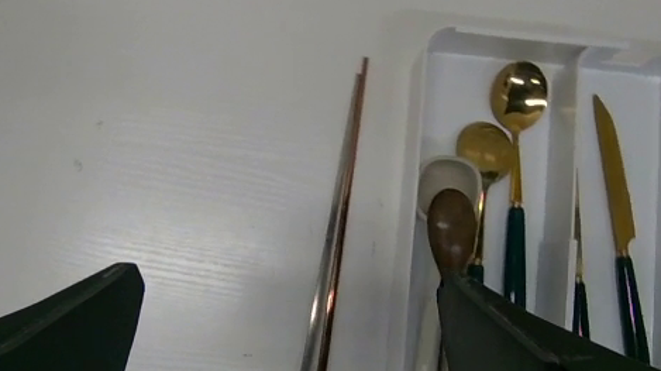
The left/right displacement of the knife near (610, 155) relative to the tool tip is 8.6 inches right.
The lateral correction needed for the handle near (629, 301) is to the right.
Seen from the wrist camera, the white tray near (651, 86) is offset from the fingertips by 9.9 inches right.
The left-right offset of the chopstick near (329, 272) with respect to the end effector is 0.7 inches right.
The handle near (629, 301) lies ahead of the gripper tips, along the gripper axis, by 4.5 inches.
